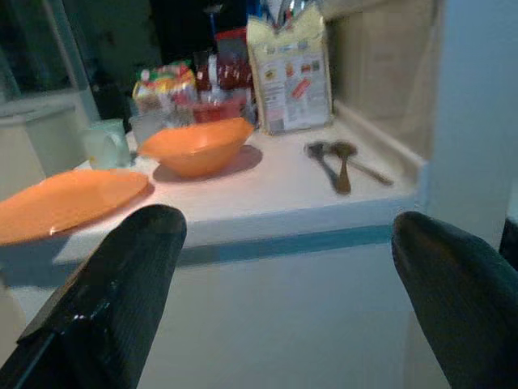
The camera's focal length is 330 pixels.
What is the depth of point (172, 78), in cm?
77.8
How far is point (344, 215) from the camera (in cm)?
38.4
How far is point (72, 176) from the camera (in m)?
0.572
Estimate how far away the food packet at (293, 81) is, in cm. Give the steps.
Actual size ≈ 20.8 cm
Endpoints: (284, 25), (301, 128)
Apparent size = √((301 − 284)² + (128 − 25)²) = 104 px
Depth = focal length × actual size ÷ apparent size = 330 × 20.8 ÷ 104 = 66.0 cm
